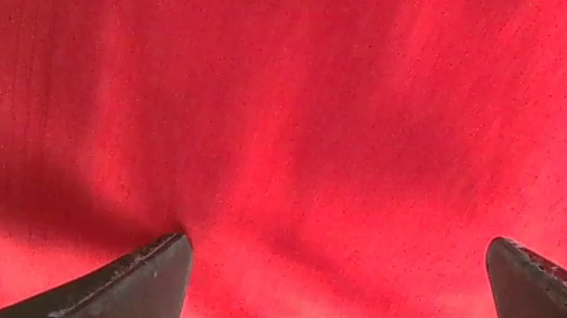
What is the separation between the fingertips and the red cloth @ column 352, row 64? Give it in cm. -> 5.2 centimeters
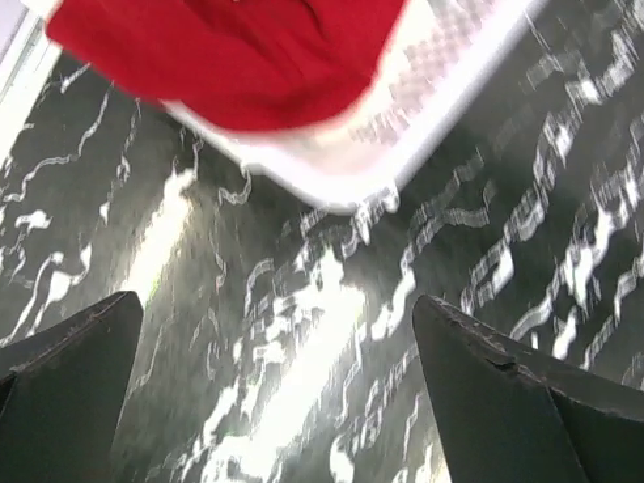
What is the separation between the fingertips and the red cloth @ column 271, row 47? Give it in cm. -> 15.8 centimeters
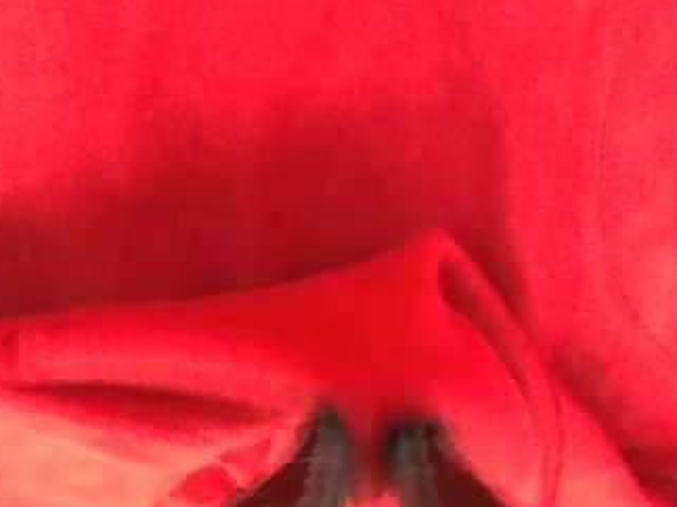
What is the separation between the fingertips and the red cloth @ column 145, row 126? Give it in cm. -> 7.5 centimeters
